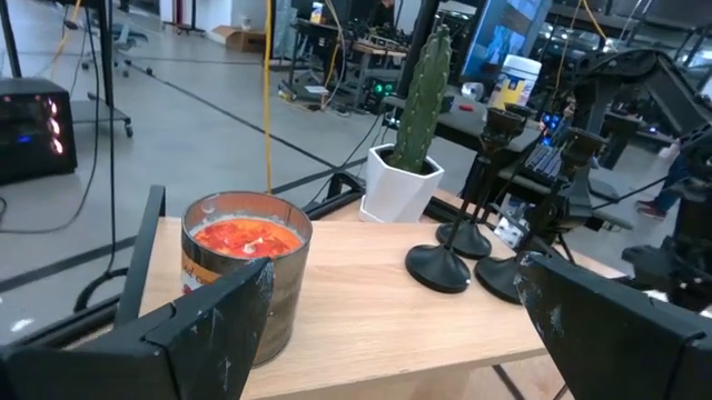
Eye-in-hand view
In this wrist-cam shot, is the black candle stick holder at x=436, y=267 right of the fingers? Yep.
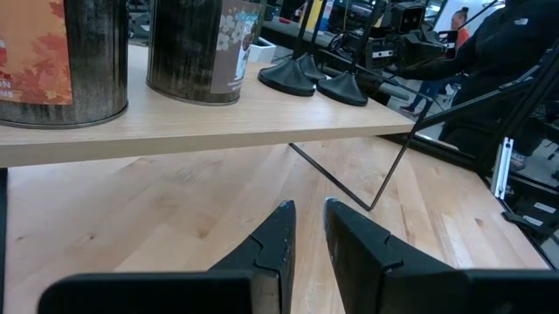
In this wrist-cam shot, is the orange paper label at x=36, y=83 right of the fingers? Nope.
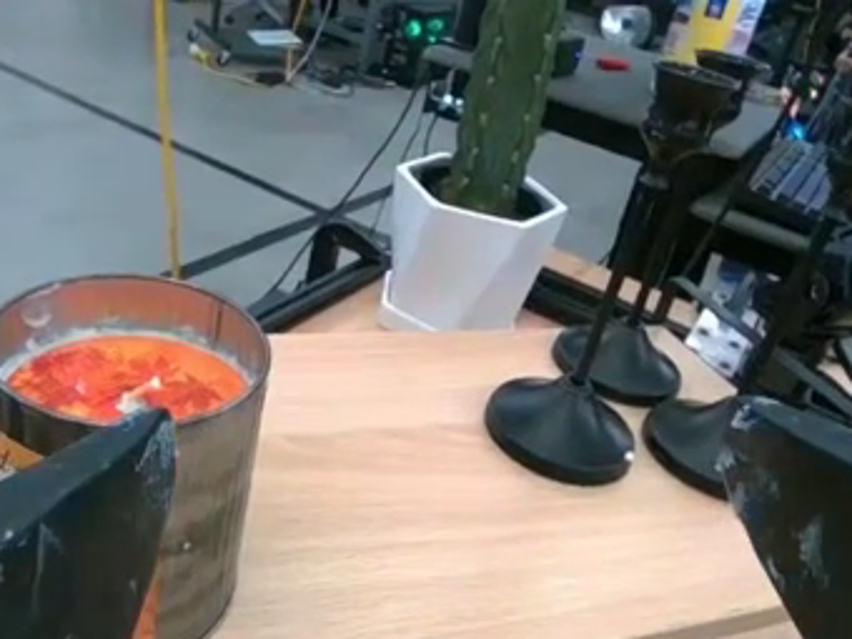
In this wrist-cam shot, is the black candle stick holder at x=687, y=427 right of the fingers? Yep.
